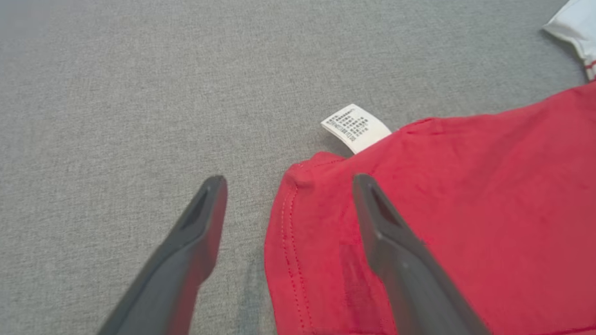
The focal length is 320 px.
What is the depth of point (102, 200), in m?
0.189
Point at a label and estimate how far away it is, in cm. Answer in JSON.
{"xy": [353, 125], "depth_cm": 18.3}
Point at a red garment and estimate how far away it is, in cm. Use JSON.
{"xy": [547, 194], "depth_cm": 17.6}
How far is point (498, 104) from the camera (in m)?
0.214
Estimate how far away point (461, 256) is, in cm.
16.0
